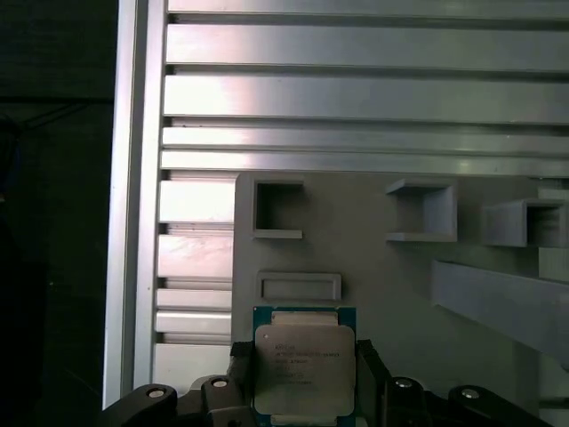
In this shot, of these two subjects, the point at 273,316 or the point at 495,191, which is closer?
the point at 273,316

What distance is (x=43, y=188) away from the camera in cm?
112.7

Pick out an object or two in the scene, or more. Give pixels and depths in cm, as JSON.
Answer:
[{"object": "cpu", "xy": [304, 366], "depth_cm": 14.8}]

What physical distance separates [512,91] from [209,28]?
23.3 centimetres

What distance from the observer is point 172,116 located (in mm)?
265

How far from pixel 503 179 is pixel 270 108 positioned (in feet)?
0.581

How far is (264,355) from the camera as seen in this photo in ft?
0.487

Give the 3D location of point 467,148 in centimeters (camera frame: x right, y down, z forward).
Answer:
(13.7, -5.1, 26.1)

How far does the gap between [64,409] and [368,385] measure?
51.52 inches

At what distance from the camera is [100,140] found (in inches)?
44.41

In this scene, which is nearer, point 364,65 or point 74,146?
point 364,65

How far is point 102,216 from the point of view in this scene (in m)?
1.118

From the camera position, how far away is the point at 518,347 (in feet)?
0.815

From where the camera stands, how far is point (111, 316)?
25.8 centimetres

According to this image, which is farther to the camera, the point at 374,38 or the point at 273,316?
the point at 374,38

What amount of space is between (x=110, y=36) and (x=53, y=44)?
191 millimetres

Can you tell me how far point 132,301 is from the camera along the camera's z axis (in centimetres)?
26.0

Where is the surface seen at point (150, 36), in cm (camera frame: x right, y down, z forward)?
(-10.1, -13.8, 26.6)
